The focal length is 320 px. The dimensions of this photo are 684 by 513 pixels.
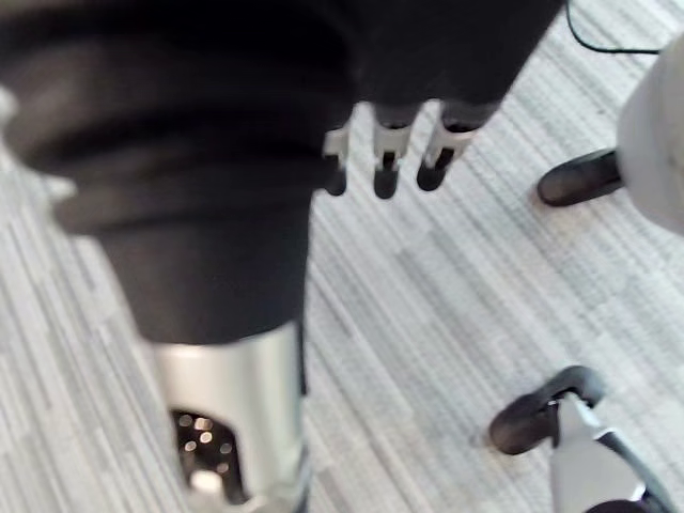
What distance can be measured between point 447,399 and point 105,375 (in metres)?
0.77

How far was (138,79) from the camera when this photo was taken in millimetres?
91

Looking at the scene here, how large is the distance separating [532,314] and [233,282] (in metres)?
0.54

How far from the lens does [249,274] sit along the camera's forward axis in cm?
9.6

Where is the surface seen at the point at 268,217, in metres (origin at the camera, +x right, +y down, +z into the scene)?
(-0.018, -0.014, 0.088)

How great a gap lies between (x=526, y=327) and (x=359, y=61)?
1.782 ft

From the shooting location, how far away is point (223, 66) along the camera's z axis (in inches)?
2.95

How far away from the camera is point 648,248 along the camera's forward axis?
0.48m

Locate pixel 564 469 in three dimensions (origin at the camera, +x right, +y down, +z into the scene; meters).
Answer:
(0.242, 0.210, 0.330)

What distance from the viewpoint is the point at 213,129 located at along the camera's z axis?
74 mm

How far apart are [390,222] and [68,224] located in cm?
51.5

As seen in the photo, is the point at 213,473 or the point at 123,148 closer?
the point at 123,148

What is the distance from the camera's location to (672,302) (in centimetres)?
46.1

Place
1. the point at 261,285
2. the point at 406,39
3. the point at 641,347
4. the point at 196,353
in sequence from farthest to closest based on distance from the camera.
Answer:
the point at 641,347 > the point at 196,353 > the point at 261,285 > the point at 406,39

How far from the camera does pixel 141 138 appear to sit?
0.10 metres

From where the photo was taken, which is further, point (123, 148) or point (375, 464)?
point (375, 464)

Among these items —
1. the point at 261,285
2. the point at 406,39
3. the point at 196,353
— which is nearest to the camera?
the point at 406,39

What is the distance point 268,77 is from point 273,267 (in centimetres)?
5.0

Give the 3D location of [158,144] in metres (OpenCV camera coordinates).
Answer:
(-0.055, -0.039, 0.101)

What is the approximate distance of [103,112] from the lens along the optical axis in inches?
3.66

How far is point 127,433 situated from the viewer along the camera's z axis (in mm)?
723

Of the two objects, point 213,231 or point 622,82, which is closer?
point 213,231

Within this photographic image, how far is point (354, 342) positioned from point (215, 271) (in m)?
0.48
